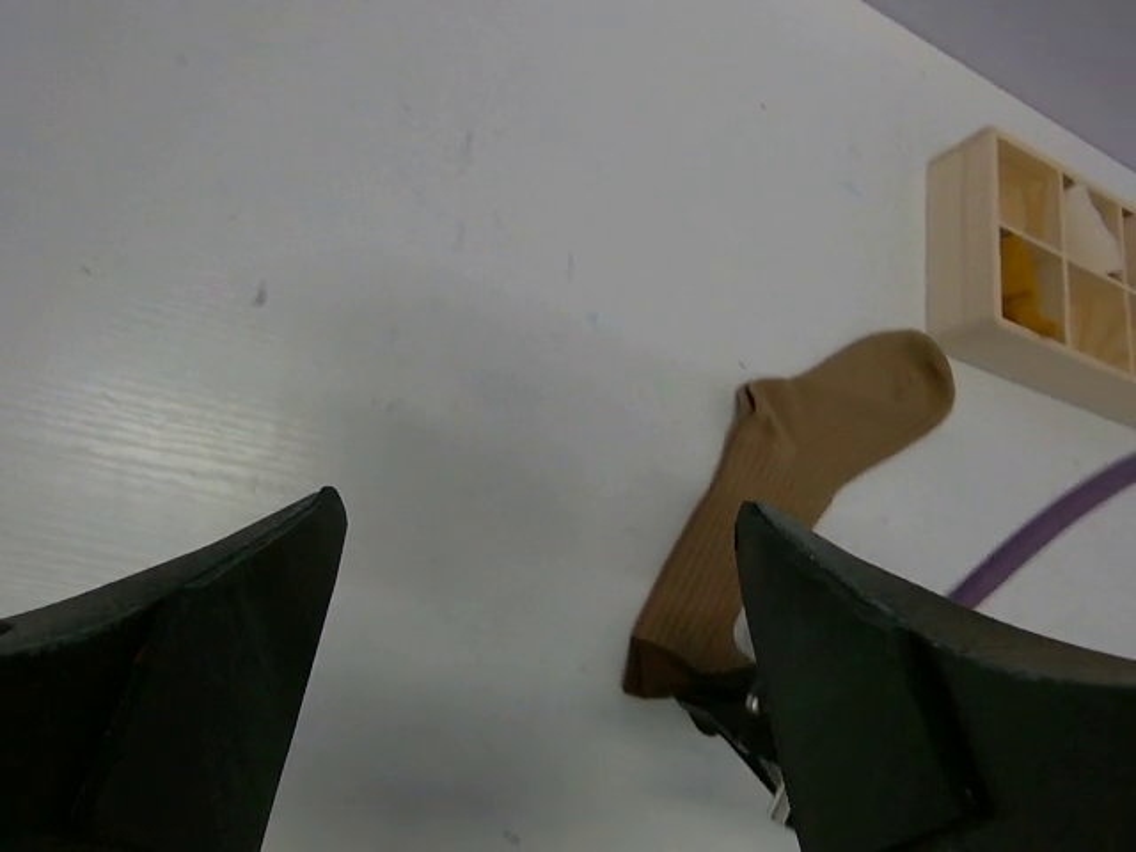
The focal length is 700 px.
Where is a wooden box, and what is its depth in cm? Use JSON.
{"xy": [996, 194], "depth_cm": 48.8}
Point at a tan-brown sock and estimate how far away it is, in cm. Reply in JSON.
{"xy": [810, 430], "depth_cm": 44.4}
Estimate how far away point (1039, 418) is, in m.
0.548
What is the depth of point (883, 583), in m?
0.097
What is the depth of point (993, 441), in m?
0.521
